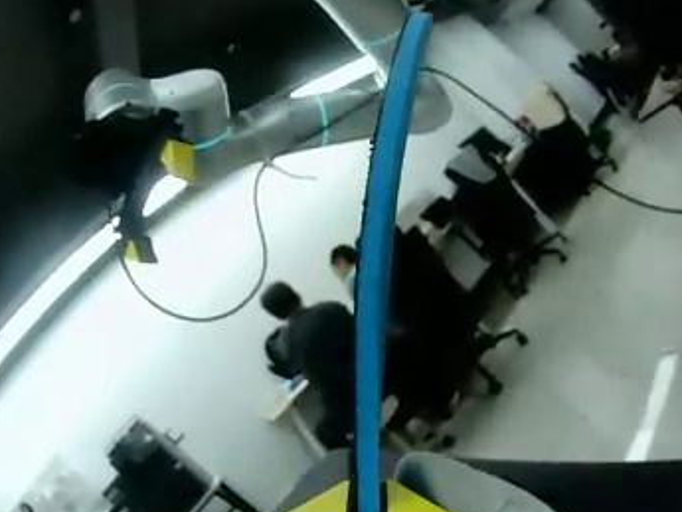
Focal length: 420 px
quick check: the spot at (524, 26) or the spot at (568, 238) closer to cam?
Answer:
spot at (568, 238)
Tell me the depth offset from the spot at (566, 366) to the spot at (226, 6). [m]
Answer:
1.33
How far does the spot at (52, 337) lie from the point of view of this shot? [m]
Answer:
2.63
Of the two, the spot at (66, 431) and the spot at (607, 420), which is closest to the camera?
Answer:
spot at (607, 420)
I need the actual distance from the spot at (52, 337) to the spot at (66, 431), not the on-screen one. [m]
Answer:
0.73
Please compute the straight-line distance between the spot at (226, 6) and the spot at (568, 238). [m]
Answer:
3.42
